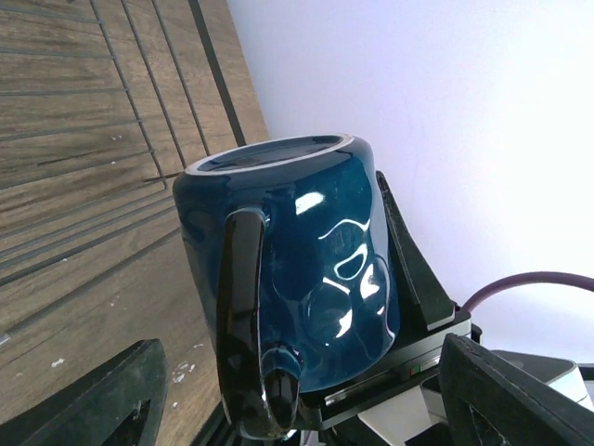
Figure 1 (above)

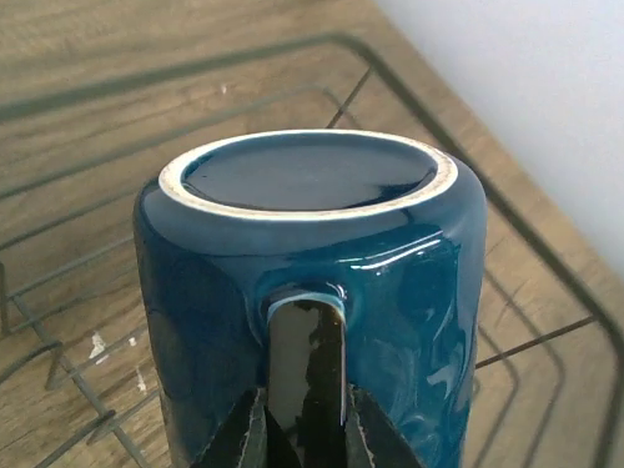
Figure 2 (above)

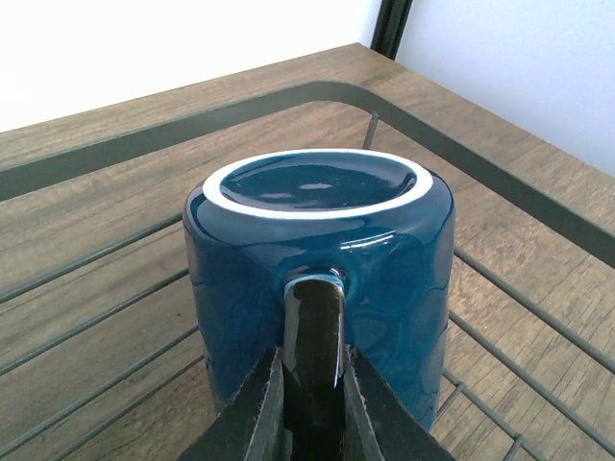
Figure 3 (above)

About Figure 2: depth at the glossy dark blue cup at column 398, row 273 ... 92 mm
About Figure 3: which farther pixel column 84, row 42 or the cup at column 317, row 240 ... pixel column 84, row 42
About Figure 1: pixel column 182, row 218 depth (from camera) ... 138 mm
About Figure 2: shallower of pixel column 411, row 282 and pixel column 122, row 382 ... pixel column 411, row 282
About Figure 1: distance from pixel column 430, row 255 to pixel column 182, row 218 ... 626 mm
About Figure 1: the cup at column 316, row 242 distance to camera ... 122 mm
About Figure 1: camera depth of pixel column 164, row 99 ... 425 mm
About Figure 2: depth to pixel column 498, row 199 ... 512 mm
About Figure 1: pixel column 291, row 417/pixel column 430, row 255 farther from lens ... pixel column 430, row 255
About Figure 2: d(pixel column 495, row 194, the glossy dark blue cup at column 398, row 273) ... 459 mm
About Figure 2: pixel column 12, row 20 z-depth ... 317 mm
